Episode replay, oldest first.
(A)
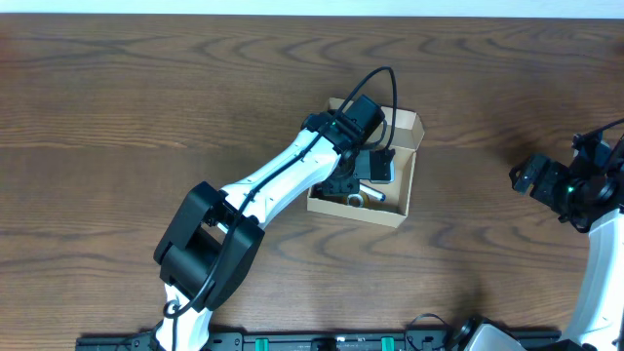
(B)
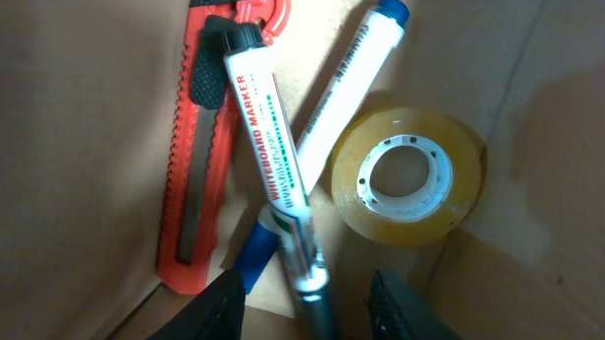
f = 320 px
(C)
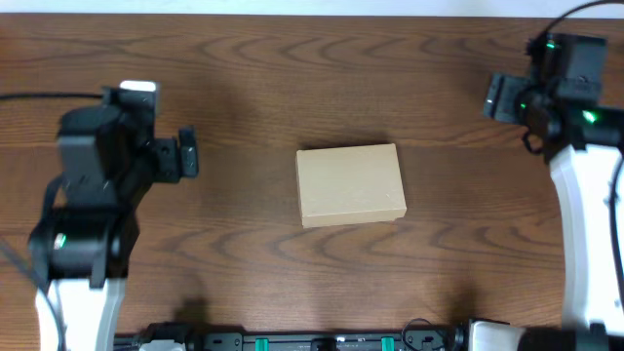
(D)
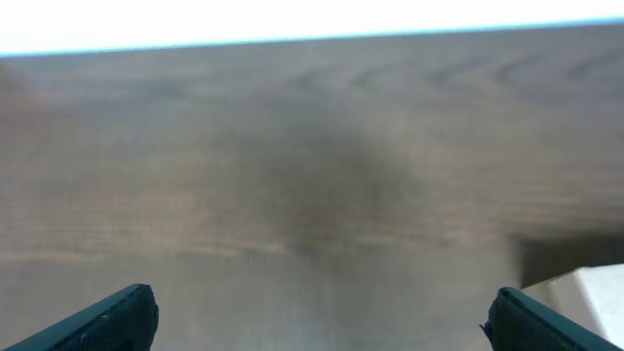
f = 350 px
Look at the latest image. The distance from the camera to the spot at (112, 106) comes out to 0.529 m.
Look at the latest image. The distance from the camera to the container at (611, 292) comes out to 0.265 m.
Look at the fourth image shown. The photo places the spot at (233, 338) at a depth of 0.368 m.
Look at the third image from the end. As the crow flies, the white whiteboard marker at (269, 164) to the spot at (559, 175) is 0.088 m.
